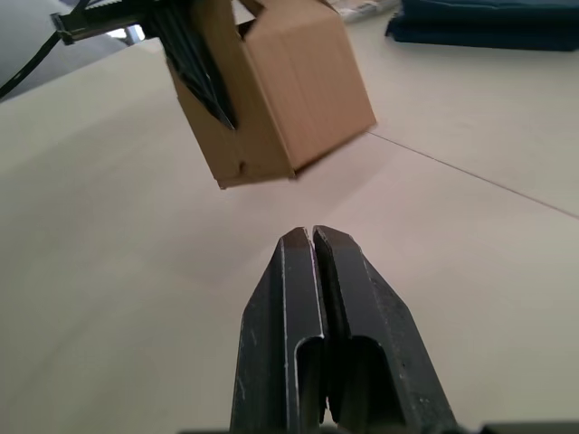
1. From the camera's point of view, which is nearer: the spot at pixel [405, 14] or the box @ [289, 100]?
The box @ [289, 100].
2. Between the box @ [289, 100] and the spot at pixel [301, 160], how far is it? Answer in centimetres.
2.9 centimetres.
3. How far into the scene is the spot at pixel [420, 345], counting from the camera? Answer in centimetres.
6.1 centimetres.
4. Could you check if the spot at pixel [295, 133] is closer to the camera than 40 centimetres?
Yep.
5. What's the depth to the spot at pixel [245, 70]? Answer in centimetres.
16.6 centimetres.
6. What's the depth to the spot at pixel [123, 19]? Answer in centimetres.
18.5 centimetres.
